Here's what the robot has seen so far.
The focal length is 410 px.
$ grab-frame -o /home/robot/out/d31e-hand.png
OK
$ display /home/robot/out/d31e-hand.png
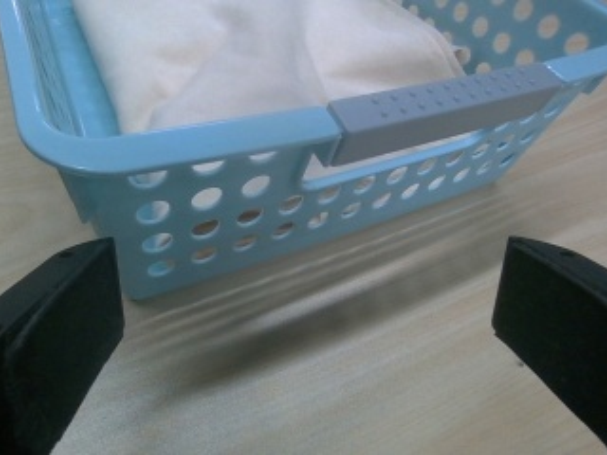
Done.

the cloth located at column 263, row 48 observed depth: 19cm.
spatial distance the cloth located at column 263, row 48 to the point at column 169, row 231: 11cm.
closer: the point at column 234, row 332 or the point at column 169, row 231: The point at column 169, row 231.
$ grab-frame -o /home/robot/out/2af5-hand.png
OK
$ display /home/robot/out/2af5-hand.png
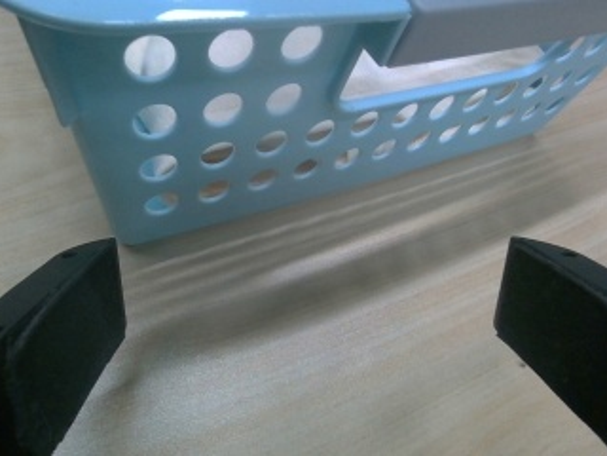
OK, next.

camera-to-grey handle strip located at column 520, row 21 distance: 9cm.
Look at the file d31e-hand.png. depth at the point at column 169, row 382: 14cm.
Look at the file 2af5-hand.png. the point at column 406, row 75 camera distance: 18cm.
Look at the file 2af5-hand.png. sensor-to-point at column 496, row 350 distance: 14cm.
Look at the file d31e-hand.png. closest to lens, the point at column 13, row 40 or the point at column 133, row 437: The point at column 13, row 40.
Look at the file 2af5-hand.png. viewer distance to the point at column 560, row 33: 10cm.
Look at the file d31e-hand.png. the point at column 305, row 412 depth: 14cm.
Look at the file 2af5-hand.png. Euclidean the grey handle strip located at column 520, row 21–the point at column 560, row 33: 2cm.
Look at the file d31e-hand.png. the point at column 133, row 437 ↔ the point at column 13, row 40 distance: 12cm.
